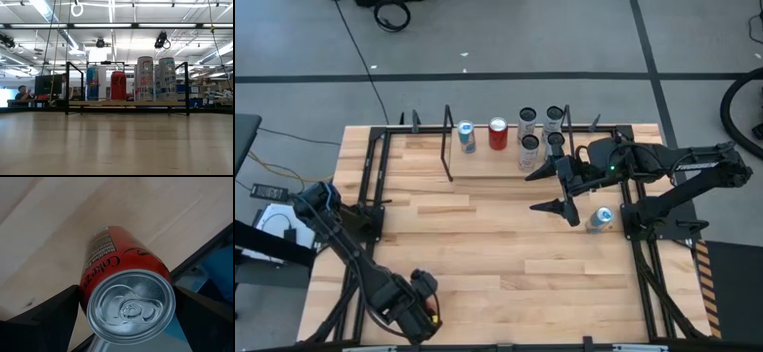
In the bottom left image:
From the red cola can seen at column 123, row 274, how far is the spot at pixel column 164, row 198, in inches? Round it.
6in
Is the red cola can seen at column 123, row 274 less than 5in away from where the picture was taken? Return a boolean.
true
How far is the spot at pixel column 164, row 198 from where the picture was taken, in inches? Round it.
8in
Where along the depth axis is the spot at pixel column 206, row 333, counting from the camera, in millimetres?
74mm
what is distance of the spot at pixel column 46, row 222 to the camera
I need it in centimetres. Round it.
19cm
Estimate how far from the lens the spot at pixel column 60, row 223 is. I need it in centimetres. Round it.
19cm
